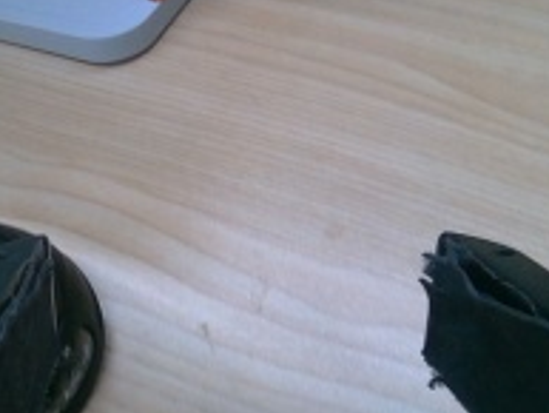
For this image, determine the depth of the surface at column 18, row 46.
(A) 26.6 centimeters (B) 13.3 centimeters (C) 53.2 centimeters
A
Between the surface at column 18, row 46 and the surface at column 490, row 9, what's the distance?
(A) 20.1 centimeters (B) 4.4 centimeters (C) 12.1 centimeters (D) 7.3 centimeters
A
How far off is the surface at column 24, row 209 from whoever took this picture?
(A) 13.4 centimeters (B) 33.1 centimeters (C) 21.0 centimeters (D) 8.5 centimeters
C
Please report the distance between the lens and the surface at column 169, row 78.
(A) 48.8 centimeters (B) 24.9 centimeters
B
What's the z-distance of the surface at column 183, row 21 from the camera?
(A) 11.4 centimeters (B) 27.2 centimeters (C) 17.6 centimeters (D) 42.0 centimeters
B
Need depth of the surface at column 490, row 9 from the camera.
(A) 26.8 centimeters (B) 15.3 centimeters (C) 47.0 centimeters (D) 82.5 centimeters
A
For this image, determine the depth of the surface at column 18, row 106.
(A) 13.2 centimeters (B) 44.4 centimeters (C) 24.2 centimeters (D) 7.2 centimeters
C
